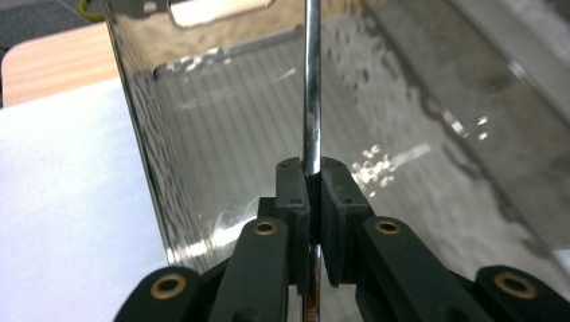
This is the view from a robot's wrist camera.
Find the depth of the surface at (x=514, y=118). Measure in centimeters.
17.5 cm
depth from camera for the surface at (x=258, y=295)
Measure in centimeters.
5.1 cm
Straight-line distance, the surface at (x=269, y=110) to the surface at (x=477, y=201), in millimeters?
171 mm
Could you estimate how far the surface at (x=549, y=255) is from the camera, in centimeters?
19.8 cm
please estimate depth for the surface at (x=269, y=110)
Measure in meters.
0.235 m
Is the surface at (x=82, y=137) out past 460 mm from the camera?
no
